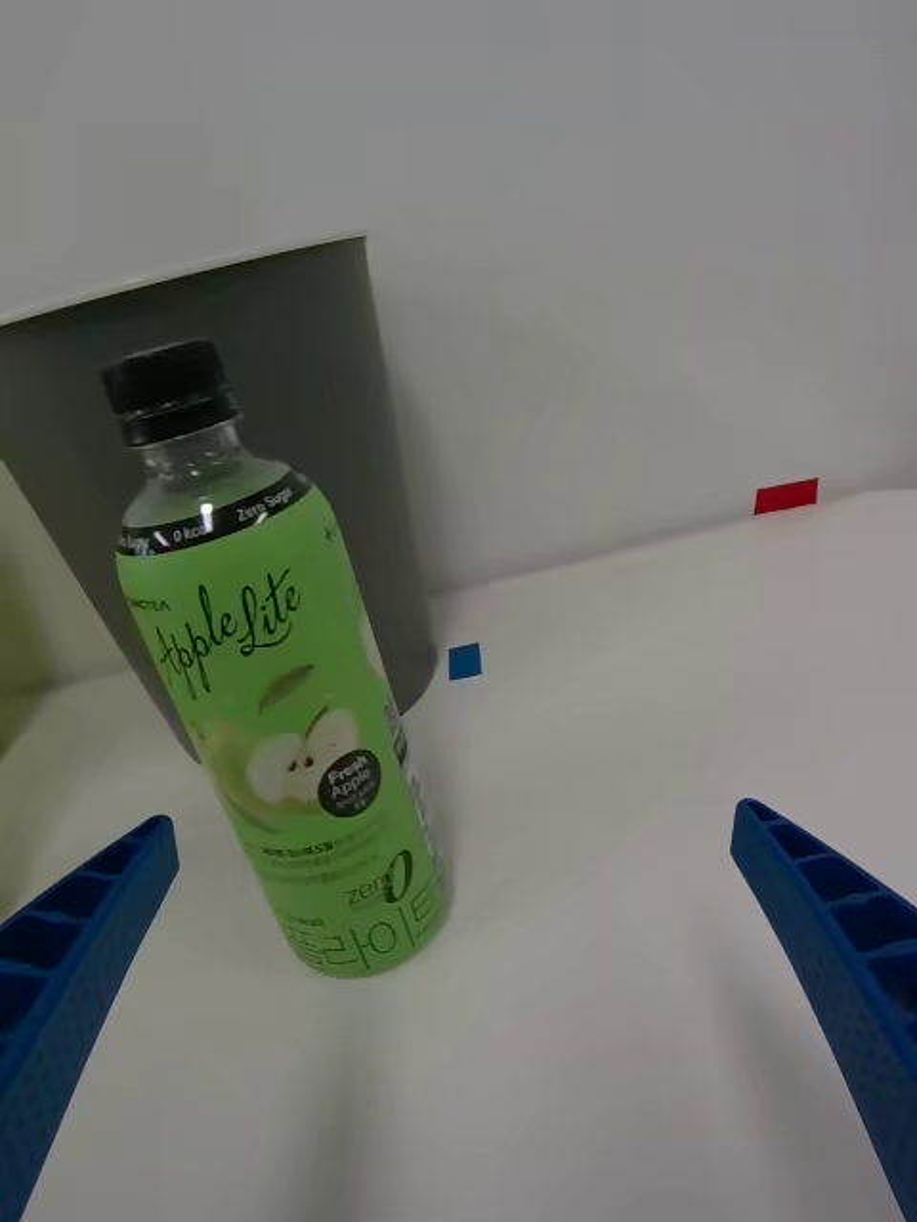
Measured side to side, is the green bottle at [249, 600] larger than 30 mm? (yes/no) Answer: Yes.
